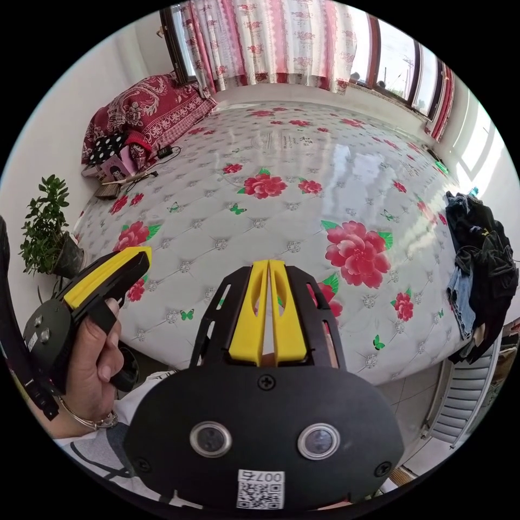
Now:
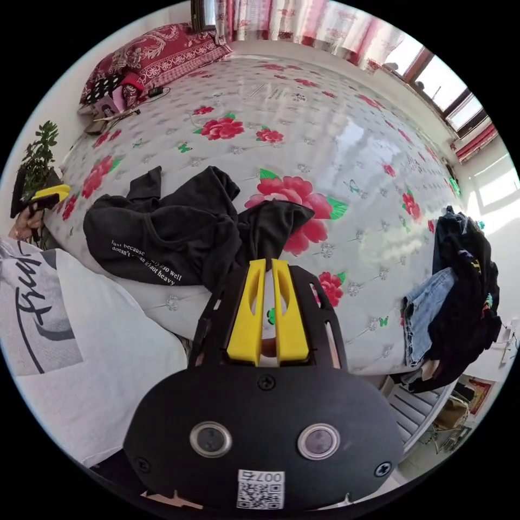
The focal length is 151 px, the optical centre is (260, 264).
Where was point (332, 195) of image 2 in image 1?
[379, 228]
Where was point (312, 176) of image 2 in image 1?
[360, 216]
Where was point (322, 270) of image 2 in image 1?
[397, 293]
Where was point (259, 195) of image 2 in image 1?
[333, 245]
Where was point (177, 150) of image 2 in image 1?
[231, 212]
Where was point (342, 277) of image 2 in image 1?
[409, 292]
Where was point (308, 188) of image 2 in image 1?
[363, 229]
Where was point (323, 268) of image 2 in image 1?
[397, 291]
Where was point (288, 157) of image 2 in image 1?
[336, 205]
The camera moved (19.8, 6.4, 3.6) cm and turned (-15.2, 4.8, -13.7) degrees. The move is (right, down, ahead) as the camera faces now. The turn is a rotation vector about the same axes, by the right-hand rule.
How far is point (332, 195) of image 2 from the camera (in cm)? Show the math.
Same point in image 1: (379, 228)
Lens distortion: too large to triangulate
Estimated depth ≈ 38.1 cm
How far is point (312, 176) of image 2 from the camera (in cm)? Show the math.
Same point in image 1: (360, 216)
Lens distortion: too large to triangulate
Estimated depth ≈ 38.6 cm
